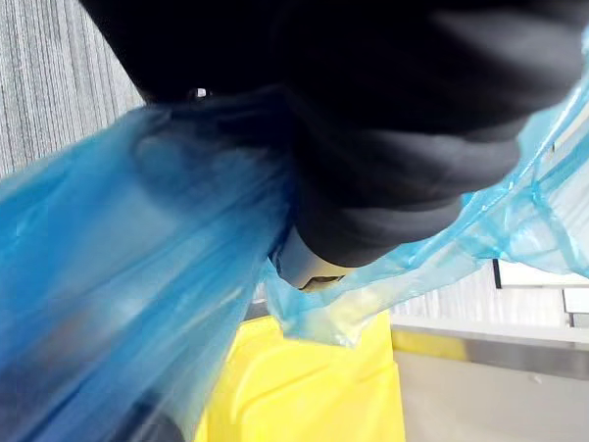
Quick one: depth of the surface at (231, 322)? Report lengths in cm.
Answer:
~11.5cm.
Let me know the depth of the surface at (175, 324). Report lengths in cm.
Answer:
~10.5cm.
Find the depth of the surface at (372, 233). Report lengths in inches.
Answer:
~2.8in.
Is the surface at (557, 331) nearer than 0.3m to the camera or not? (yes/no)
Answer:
No.
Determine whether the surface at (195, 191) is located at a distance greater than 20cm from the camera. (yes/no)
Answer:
No.
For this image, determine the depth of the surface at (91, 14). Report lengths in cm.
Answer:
~6.7cm.
